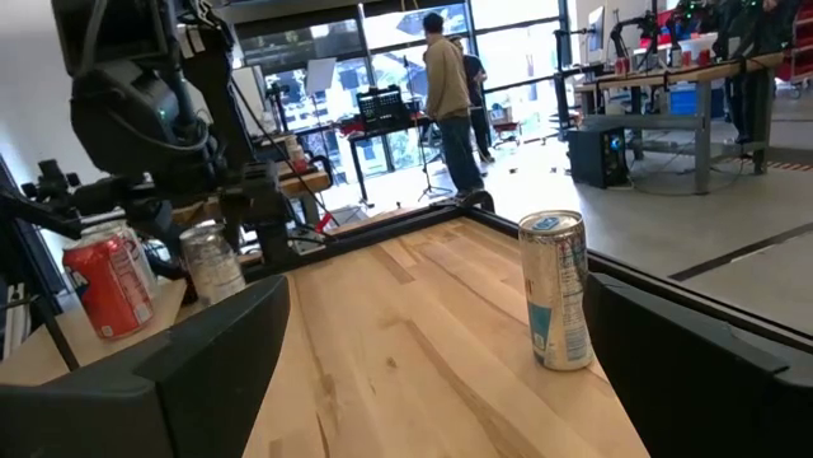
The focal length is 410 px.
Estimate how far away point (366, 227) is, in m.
0.830
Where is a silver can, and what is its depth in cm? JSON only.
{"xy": [551, 229], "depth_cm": 32.5}
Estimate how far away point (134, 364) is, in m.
0.063
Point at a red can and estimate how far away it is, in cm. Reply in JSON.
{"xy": [97, 261], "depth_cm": 47.2}
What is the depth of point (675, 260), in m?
2.130
